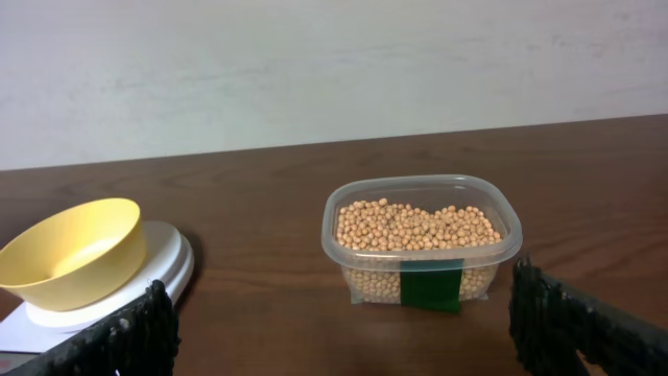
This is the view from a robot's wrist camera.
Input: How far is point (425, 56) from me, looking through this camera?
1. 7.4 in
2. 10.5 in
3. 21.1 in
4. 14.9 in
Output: 3. 21.1 in
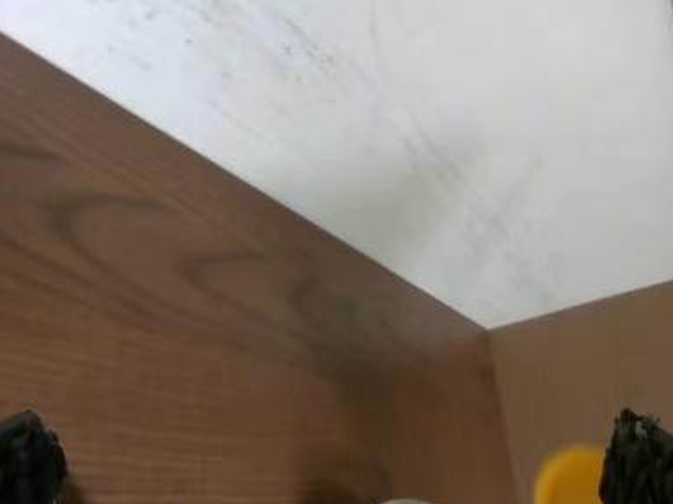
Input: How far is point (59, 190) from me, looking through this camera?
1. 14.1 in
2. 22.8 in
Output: 1. 14.1 in
